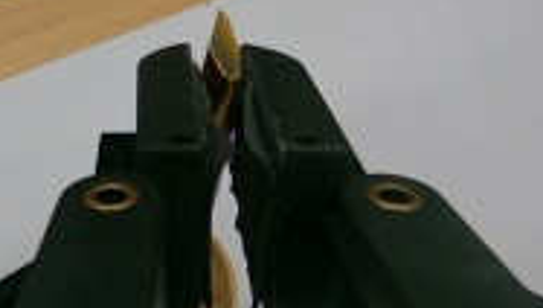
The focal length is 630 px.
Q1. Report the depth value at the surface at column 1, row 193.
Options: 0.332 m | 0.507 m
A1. 0.332 m

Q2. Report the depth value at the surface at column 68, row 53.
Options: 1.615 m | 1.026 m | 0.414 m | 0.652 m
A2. 0.414 m

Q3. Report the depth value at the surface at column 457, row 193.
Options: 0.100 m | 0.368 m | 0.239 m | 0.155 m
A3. 0.368 m

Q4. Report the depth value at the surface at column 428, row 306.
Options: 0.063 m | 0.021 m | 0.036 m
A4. 0.063 m

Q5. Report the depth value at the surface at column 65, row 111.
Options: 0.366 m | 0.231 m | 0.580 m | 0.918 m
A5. 0.366 m

